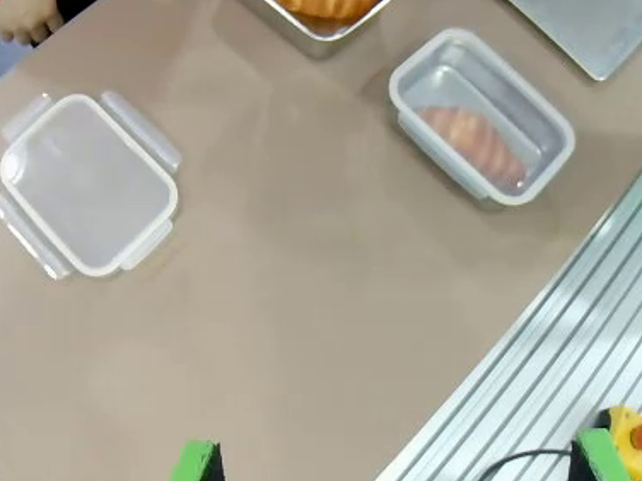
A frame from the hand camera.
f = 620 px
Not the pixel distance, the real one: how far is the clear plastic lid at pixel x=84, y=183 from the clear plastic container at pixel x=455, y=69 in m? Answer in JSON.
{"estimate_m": 0.425}
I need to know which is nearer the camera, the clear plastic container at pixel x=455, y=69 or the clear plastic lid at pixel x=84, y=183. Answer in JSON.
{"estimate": "clear plastic lid"}
